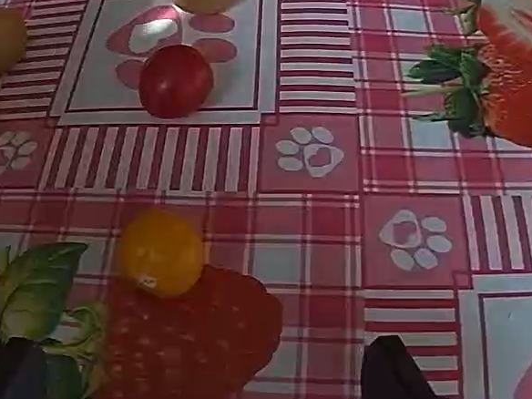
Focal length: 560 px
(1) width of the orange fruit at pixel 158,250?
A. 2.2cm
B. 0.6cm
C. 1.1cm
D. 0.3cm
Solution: A.
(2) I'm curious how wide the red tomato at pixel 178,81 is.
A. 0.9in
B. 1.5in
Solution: A.
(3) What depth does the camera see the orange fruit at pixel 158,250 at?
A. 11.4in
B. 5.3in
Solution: B.
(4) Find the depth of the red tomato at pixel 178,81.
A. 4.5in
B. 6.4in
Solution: B.
